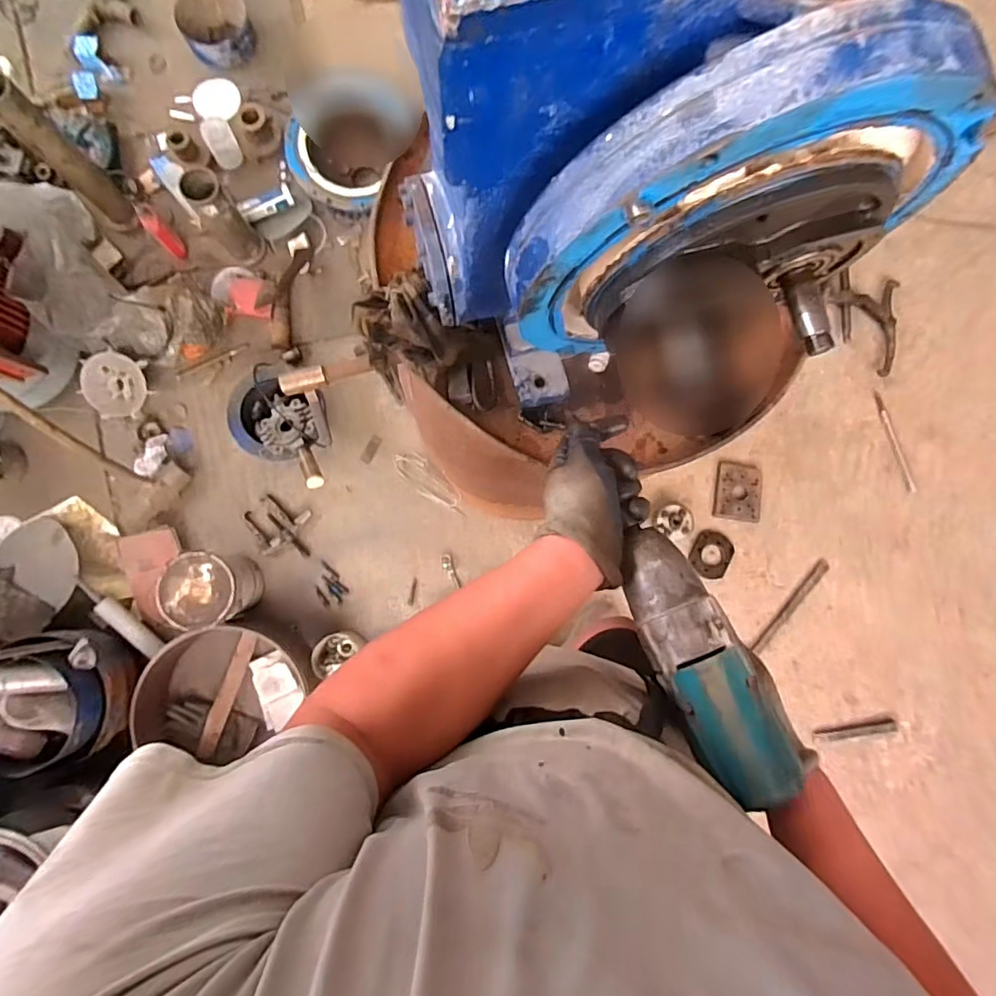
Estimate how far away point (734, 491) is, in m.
1.569
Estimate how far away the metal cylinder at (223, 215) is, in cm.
141.7
